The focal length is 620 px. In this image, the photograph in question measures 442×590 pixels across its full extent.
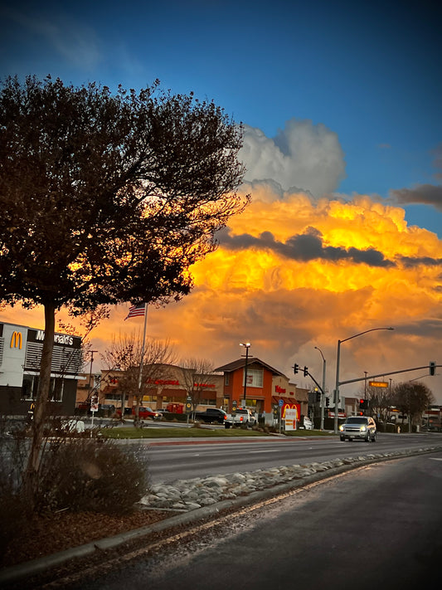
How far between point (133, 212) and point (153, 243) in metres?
0.57

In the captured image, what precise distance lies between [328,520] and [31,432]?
4.80 m

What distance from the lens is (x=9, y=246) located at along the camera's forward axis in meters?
7.36

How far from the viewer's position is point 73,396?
50.5m

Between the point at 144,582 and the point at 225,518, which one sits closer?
the point at 144,582

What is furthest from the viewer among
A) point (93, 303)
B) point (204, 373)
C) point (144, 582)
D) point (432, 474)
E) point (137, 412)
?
point (204, 373)

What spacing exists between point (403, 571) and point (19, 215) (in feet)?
18.9

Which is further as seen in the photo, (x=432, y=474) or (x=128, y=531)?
(x=432, y=474)

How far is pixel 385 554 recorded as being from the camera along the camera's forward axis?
7406 millimetres

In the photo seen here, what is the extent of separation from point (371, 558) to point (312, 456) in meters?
17.9

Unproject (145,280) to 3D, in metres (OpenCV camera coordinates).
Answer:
(-1.06, -0.20, 8.78)

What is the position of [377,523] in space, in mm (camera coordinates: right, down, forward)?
(2406, 3501, 9594)

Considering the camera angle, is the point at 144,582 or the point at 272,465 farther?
the point at 272,465

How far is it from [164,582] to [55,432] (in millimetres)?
2669

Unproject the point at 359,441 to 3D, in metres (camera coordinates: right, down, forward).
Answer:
(9.94, 10.53, 44.84)

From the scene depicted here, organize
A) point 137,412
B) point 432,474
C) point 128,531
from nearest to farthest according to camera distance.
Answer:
point 128,531 → point 432,474 → point 137,412

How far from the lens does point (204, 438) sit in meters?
35.6

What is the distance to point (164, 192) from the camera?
27.9 feet

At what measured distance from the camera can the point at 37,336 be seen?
46.1 meters

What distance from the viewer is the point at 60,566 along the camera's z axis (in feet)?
19.9

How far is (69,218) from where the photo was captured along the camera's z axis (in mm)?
7453

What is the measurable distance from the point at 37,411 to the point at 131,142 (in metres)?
3.62

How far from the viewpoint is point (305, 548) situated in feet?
24.8
